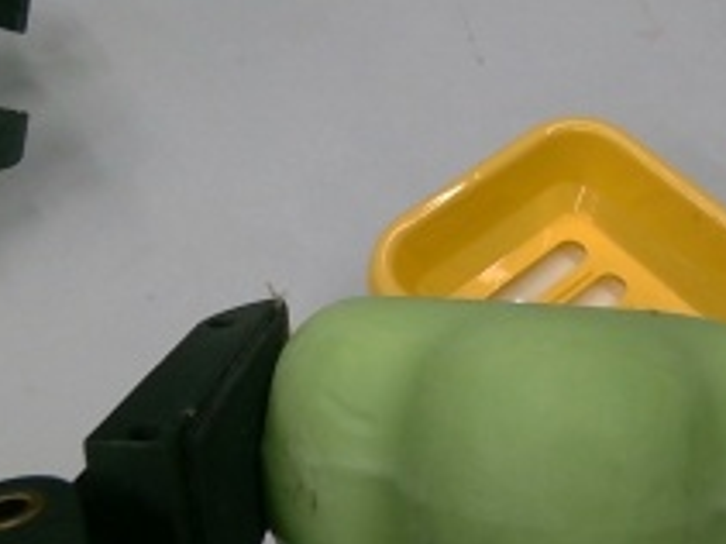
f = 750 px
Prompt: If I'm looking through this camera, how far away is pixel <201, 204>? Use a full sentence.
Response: Pixel <201, 204> has a depth from the camera of 28.3 centimetres.

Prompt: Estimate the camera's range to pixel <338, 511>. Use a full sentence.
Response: Pixel <338, 511> is at a depth of 7.6 centimetres.

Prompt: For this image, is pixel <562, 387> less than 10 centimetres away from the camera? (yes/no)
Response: Yes.

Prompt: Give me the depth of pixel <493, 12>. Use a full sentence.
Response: The depth of pixel <493, 12> is 32.1 centimetres.

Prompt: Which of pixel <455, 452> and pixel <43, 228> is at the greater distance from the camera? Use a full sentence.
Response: Of pixel <455, 452> and pixel <43, 228>, the one with the larger depth is pixel <43, 228>.

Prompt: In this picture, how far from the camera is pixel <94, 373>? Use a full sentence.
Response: Seen from the camera, pixel <94, 373> lies at a depth of 24.9 centimetres.

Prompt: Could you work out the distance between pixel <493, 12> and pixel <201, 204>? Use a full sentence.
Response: Taking depth into account, pixel <493, 12> and pixel <201, 204> are 14.8 centimetres apart.

